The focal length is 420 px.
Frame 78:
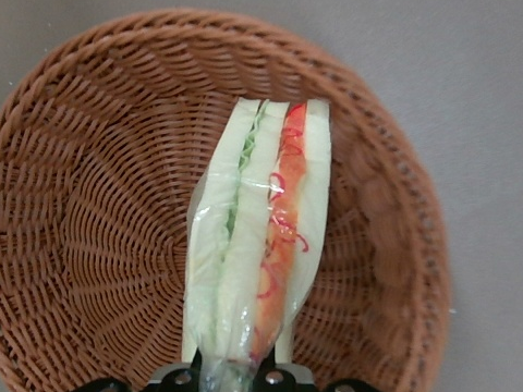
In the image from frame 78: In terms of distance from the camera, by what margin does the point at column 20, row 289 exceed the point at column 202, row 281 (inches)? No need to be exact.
6
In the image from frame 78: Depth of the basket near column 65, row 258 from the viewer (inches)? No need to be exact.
12
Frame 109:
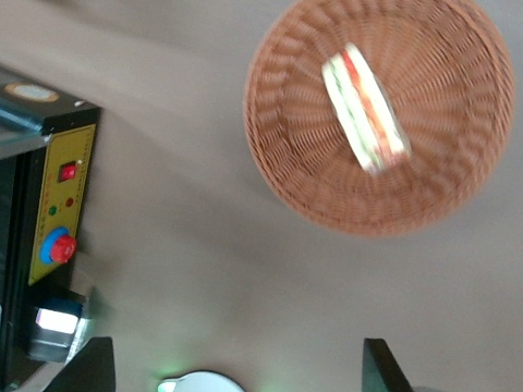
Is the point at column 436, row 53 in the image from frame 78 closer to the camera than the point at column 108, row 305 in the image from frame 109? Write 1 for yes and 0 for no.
1
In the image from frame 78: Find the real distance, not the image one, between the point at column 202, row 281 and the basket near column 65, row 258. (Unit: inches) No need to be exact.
8
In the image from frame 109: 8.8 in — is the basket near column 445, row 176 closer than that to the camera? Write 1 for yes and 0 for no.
0
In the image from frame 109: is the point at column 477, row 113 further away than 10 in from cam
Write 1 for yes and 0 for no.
1
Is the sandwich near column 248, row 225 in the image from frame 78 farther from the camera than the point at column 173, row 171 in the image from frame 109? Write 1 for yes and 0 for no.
0
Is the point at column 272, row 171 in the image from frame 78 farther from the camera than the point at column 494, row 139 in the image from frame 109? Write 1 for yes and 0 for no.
0
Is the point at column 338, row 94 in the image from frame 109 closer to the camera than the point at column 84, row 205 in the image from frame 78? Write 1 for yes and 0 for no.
0
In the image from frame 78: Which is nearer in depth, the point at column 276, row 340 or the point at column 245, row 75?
point at column 276, row 340
